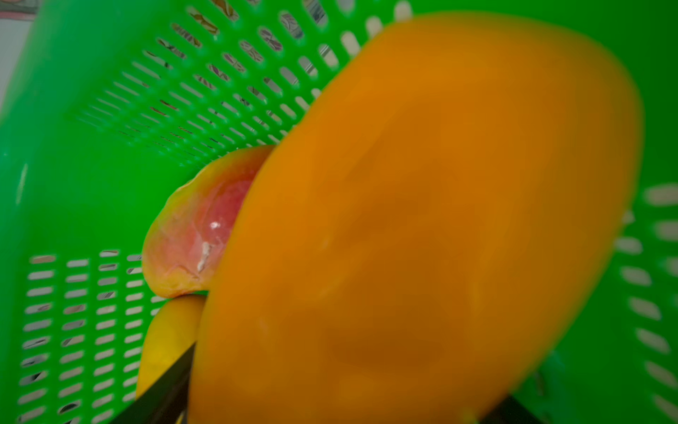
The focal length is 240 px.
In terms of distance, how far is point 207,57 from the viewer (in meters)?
0.099

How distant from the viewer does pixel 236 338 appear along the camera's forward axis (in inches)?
2.60

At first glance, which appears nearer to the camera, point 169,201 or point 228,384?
point 228,384

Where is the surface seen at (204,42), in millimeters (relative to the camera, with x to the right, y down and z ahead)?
(-49, -58, 92)

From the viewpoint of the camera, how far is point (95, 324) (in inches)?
6.28

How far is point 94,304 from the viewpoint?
15.9 cm

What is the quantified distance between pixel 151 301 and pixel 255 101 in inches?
6.45

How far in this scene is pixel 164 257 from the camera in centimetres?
12.5

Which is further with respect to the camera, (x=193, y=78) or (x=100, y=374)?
(x=100, y=374)

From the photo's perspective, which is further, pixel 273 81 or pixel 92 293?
pixel 92 293

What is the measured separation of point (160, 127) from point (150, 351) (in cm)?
11.6

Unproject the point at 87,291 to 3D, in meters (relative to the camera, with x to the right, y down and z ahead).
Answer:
(-0.162, 0.055, 0.157)

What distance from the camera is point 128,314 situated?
0.172 metres

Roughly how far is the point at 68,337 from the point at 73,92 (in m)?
0.142

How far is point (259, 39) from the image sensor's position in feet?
0.297

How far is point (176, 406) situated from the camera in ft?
0.196

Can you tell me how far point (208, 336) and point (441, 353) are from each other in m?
0.066
